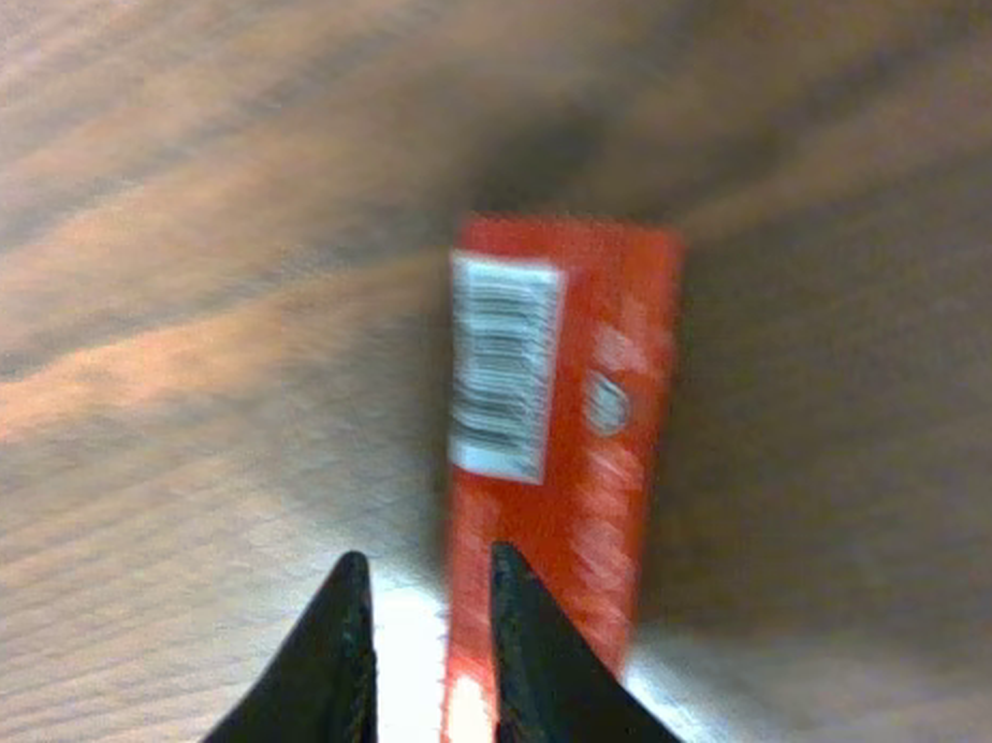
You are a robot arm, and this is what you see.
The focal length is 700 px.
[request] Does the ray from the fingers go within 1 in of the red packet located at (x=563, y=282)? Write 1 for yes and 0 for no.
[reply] 0
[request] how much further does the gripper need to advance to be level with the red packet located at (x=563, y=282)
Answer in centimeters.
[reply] 2.3
